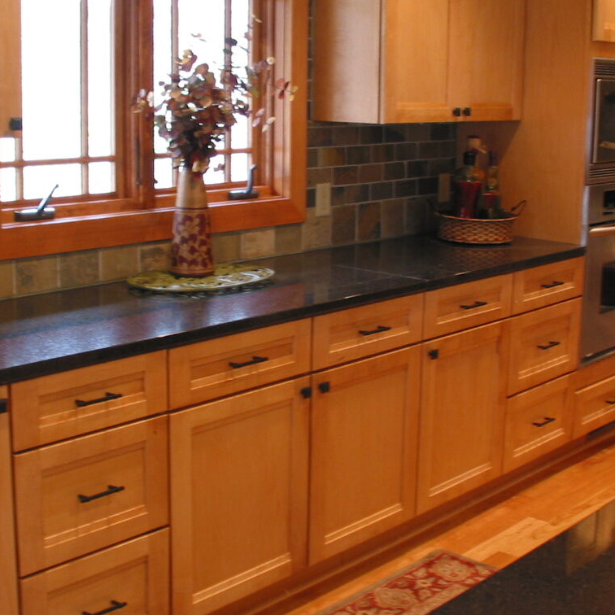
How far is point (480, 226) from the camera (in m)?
3.865
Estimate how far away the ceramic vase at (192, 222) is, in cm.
304.9
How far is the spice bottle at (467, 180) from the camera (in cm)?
394.1
